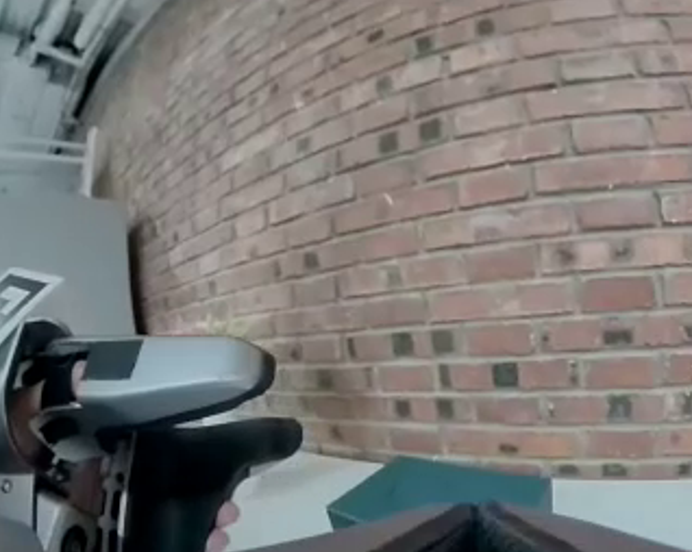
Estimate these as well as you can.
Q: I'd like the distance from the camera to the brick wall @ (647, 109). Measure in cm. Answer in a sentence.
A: Relative to the camera, the brick wall @ (647, 109) sits at a depth of 32.9 centimeters.
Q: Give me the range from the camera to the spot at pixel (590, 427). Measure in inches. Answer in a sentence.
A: From the lens, the spot at pixel (590, 427) is about 14.2 inches away.
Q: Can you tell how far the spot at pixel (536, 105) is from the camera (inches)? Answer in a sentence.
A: Looking through the camera, the spot at pixel (536, 105) is about 17.1 inches away.
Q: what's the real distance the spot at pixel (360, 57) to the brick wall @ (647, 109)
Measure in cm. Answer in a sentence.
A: Measured point to point, the spot at pixel (360, 57) and the brick wall @ (647, 109) are 53.6 centimeters apart.
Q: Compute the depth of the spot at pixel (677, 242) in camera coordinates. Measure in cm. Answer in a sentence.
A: The spot at pixel (677, 242) has a depth from the camera of 30.1 centimeters.
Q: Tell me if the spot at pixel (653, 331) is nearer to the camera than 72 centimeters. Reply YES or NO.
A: YES
